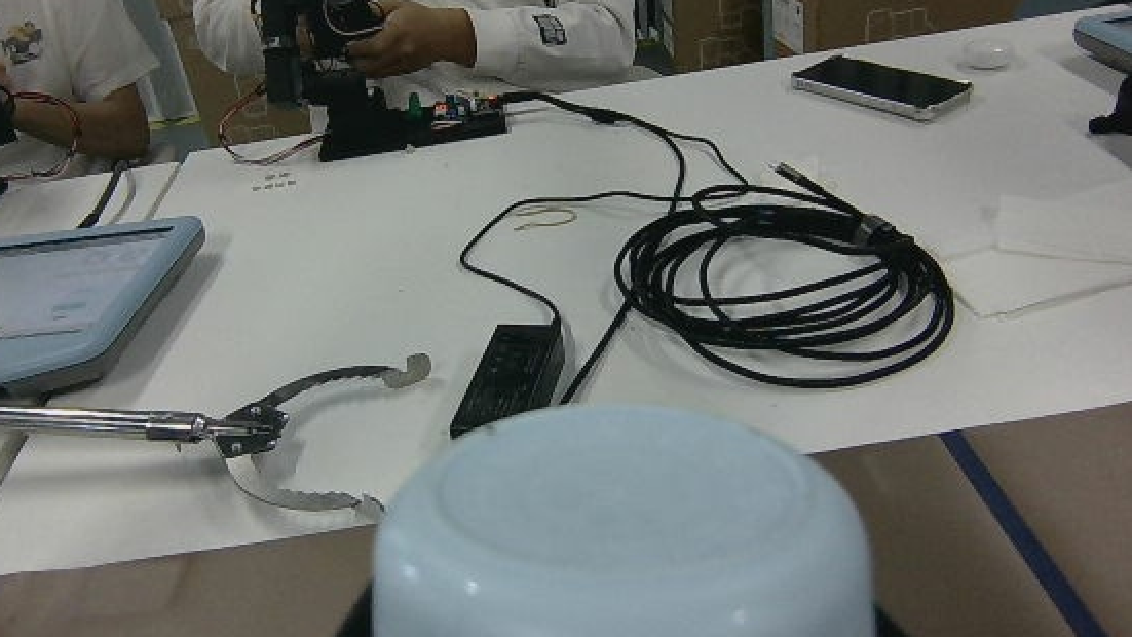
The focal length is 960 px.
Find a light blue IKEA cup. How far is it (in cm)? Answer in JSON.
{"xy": [605, 578], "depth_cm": 9.8}
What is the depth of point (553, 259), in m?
0.764
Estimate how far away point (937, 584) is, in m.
0.370
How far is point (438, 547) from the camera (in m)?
0.106
